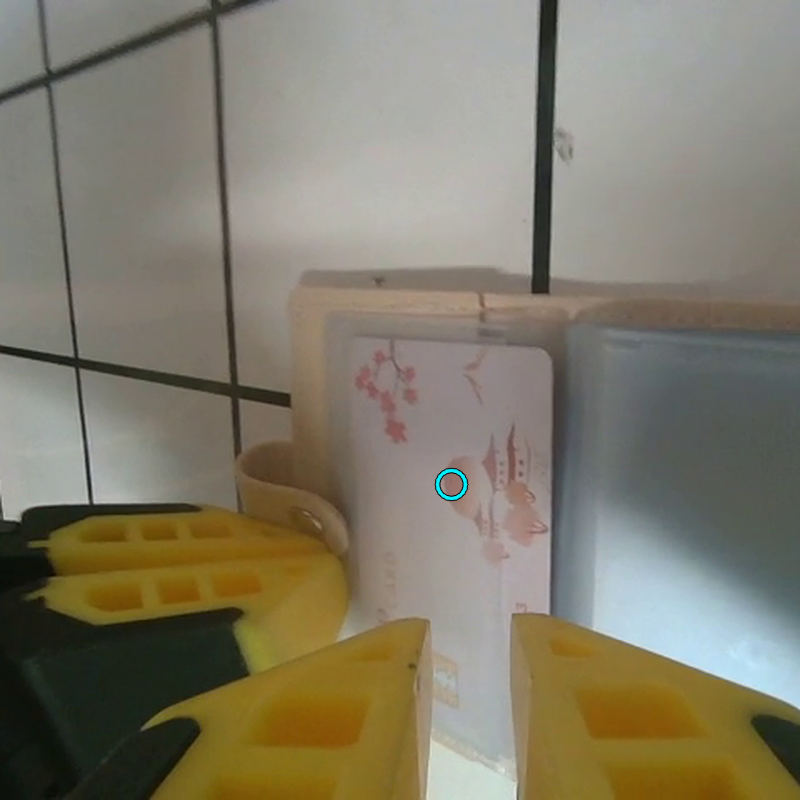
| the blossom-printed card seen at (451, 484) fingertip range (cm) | 5 |
